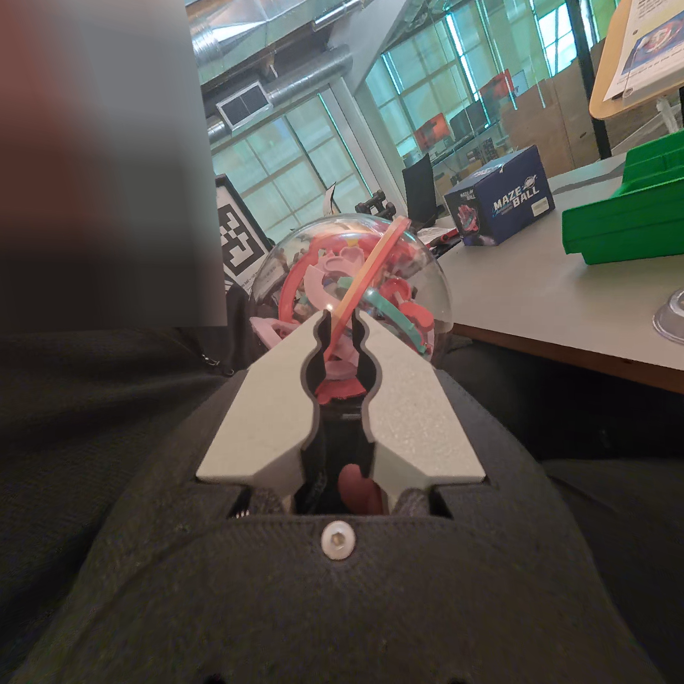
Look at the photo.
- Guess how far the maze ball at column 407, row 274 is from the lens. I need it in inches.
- Its depth is about 6.7 inches.
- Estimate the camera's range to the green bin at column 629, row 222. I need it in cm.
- 37.7 centimetres, roughly.
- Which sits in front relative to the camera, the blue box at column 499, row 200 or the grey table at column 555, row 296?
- Looks like the grey table.
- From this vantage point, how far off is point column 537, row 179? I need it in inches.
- Maybe 27.4 inches.
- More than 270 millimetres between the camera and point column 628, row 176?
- Yes.
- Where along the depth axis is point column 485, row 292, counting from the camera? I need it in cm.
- About 57.4 centimetres.
